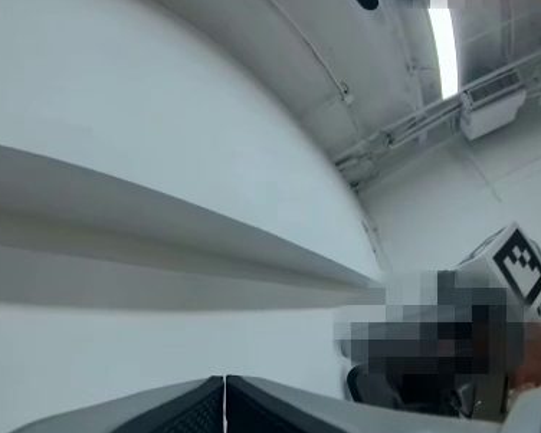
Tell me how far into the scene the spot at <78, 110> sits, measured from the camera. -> I'd estimate 26.2 centimeters.
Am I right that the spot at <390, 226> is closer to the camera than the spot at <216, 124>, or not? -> No.
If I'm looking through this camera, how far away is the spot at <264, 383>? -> I'd say 8.1 centimeters.
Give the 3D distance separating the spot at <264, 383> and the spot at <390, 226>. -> 348.1 centimeters
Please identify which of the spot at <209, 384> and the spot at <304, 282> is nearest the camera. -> The spot at <209, 384> is the nearer one.
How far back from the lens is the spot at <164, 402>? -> Its depth is about 5.9 centimeters.
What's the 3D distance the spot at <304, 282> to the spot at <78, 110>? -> It comes to 94.6 centimeters.
